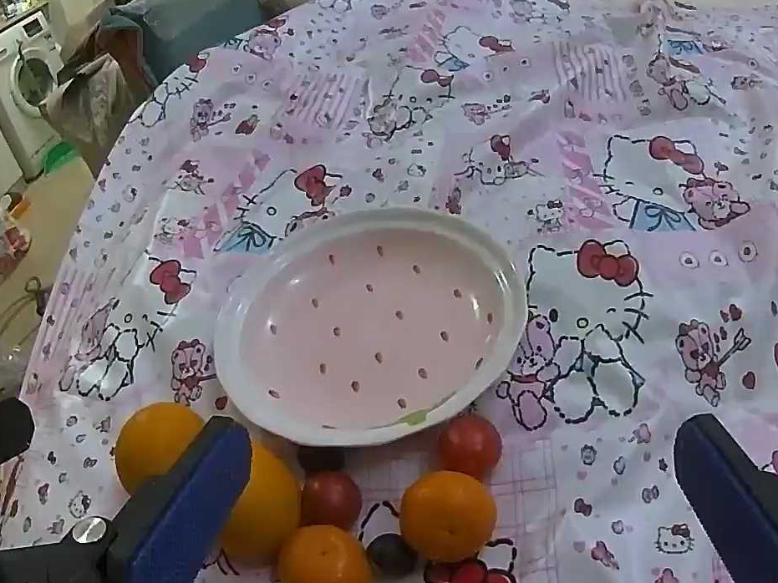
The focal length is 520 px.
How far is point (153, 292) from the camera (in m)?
0.341
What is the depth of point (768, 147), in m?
0.372
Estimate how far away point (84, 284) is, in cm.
40.4
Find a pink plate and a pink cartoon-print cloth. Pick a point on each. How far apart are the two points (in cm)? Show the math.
Pink plate: pixel (379, 319), depth ≈ 34.0 cm
Pink cartoon-print cloth: pixel (755, 221), depth ≈ 32.9 cm
Offset across the image ≈ 27.5 cm
Depth offset = 34.0 − 32.9 = 1.1 cm
Distance = √(offset across the image² + depth offset²) = √(27.5² + 1.1²) = 27.5 cm
